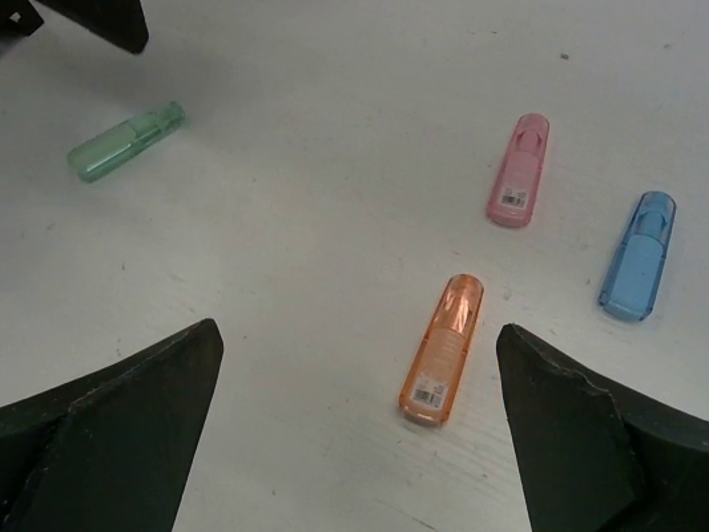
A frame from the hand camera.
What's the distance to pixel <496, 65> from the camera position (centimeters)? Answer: 37.5
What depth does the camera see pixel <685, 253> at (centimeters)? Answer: 29.1
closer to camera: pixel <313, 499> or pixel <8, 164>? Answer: pixel <313, 499>
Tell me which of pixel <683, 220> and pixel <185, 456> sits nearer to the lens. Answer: pixel <185, 456>
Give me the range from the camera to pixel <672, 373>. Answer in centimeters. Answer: 26.1
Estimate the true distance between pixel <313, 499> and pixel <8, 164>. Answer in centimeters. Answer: 32.5
